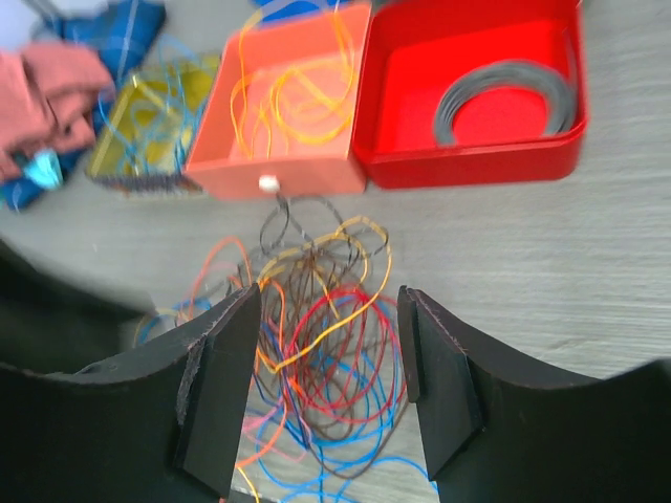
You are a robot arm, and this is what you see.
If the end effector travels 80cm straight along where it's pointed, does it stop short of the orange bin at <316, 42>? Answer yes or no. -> no
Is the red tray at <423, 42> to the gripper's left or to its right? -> Pretty sure it's right.
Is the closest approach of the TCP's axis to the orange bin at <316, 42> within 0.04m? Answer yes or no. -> no
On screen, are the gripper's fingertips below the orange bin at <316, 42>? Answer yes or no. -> Yes.
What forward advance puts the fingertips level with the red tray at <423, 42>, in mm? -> 381mm along the approach axis.
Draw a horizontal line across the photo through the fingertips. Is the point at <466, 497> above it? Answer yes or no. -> No.
